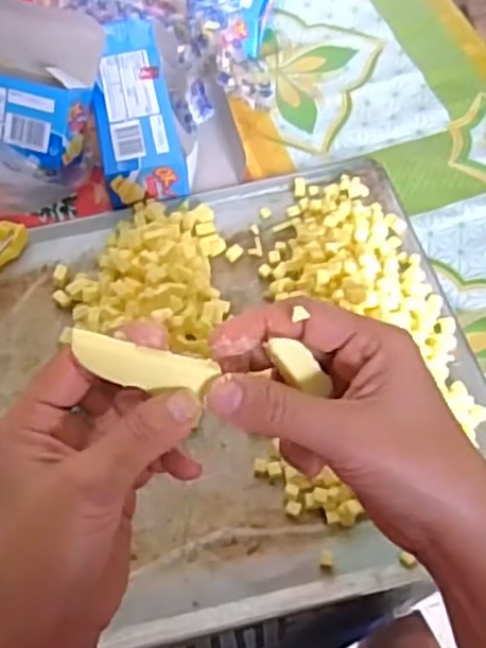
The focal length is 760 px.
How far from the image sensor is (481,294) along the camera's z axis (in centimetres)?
59.5

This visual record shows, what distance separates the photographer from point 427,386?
32.7 cm

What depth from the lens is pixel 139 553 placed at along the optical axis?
0.489 metres

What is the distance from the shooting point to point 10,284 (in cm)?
58.4

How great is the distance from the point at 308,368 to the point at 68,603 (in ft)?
0.452

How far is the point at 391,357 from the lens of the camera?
322 mm

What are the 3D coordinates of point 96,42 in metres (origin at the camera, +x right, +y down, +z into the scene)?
(-0.123, -0.236, 0.619)

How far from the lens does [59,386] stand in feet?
1.047

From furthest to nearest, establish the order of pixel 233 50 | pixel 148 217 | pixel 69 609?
pixel 233 50 → pixel 148 217 → pixel 69 609

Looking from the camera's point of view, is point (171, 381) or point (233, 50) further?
point (233, 50)

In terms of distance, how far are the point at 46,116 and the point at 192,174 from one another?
0.131m

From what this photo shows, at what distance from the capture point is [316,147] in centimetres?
66.2

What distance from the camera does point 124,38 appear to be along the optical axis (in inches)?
26.02

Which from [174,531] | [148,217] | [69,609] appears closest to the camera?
[69,609]

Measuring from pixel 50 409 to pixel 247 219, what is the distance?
13.29 inches

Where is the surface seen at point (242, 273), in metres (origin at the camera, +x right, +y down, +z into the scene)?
(-0.001, -0.041, 0.603)

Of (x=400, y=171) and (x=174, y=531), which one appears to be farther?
(x=400, y=171)

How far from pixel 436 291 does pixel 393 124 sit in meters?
0.173

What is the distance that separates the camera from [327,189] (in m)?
0.630

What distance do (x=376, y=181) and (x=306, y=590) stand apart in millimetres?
330

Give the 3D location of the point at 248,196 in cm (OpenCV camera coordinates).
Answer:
(0.4, -10.5, 62.8)

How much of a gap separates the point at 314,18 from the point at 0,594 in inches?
24.51

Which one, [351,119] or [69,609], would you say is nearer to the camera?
[69,609]
